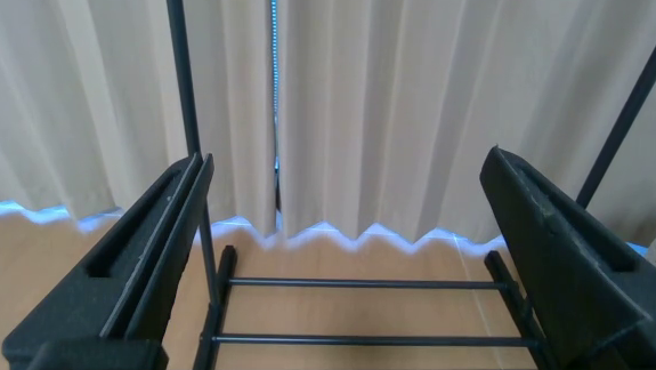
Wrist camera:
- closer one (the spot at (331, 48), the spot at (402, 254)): The spot at (331, 48)
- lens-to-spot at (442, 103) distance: 34.1 inches
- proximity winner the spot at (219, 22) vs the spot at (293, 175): The spot at (219, 22)
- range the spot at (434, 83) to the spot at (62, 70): 35.5 inches
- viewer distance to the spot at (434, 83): 33.6 inches
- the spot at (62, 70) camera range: 35.2 inches
